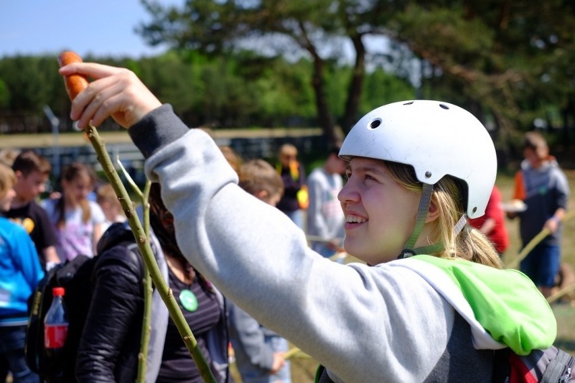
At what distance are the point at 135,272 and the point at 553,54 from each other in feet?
76.6

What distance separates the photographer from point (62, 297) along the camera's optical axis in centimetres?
250

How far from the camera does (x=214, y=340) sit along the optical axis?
2705 millimetres

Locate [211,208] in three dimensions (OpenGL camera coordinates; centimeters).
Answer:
(-14, -3, -111)

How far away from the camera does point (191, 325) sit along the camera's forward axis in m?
2.52

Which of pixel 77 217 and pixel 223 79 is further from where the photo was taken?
pixel 223 79

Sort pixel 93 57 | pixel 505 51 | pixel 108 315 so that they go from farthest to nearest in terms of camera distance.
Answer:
pixel 93 57 > pixel 505 51 > pixel 108 315

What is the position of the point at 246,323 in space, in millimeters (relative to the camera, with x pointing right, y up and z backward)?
(-225, -728, -3406)

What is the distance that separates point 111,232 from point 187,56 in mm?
21257

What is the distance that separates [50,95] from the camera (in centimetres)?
6406

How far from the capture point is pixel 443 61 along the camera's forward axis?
68.1ft

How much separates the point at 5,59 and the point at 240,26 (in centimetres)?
5479

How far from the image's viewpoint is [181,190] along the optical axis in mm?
1103

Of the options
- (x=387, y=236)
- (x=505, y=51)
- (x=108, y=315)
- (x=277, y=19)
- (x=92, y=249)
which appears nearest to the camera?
(x=387, y=236)

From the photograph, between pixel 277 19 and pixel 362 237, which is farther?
pixel 277 19

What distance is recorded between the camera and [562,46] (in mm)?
24281

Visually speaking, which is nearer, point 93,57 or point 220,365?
point 220,365

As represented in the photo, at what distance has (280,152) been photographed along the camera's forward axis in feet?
29.7

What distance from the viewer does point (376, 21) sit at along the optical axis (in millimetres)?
20594

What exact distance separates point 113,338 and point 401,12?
64.2 ft

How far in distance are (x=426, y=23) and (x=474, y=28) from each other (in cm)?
174

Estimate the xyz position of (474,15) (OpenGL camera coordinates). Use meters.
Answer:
(7.37, 6.95, -24.30)

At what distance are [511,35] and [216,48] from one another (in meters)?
11.6
